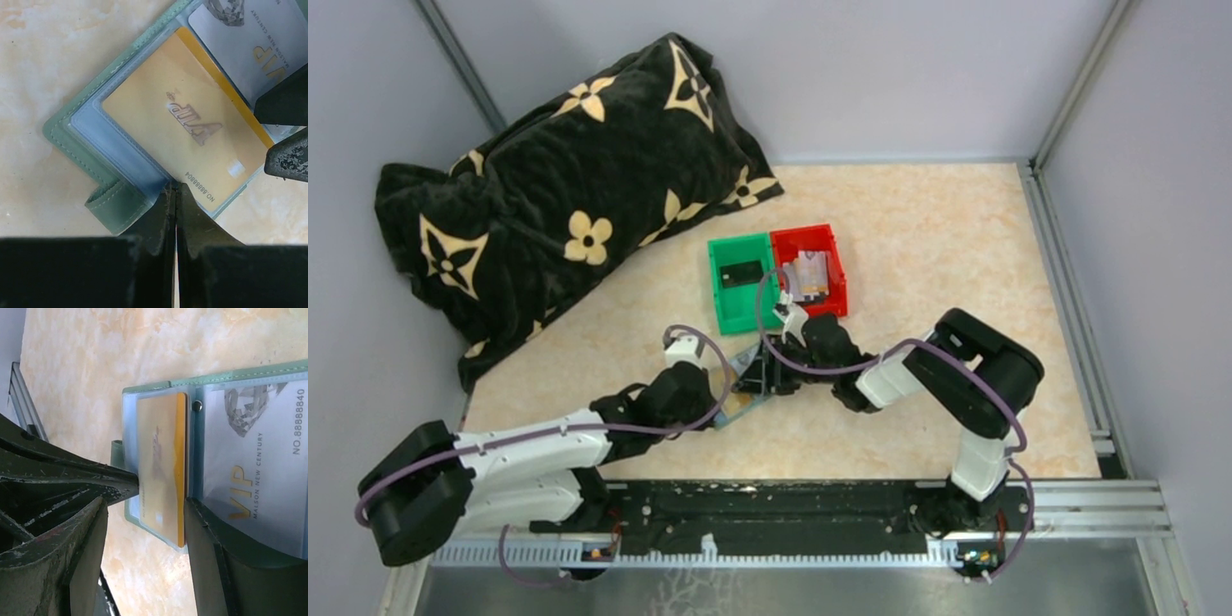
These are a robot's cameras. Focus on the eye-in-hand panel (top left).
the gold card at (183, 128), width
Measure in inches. 2.2 in.
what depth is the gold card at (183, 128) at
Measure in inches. 5.5 in.
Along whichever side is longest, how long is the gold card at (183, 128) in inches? 3.3 in.
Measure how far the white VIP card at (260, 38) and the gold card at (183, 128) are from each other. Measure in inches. 2.6 in.
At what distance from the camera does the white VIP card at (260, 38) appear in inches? 5.9 in.
